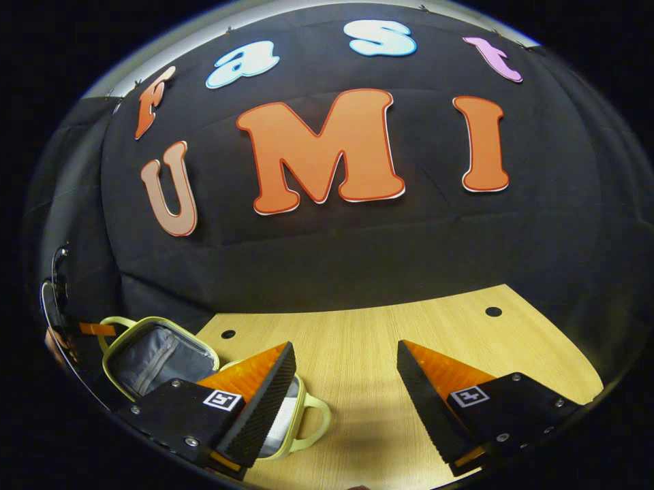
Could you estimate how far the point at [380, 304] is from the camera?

64.3 centimetres

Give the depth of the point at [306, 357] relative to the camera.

49.7 centimetres

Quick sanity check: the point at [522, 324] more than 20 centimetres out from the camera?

yes

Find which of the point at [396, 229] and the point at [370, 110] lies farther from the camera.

the point at [396, 229]

